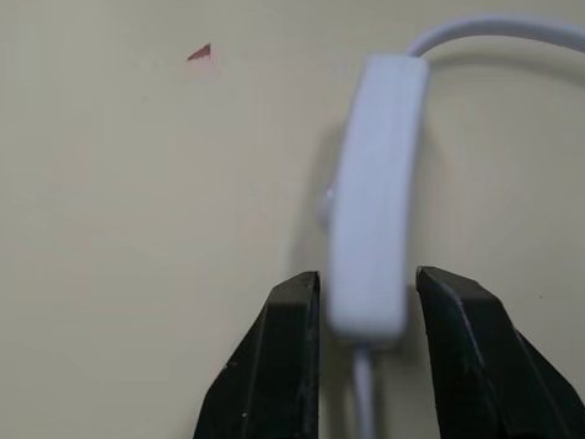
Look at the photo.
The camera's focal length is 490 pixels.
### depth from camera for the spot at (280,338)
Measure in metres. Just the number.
0.072

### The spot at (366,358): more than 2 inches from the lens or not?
Yes.

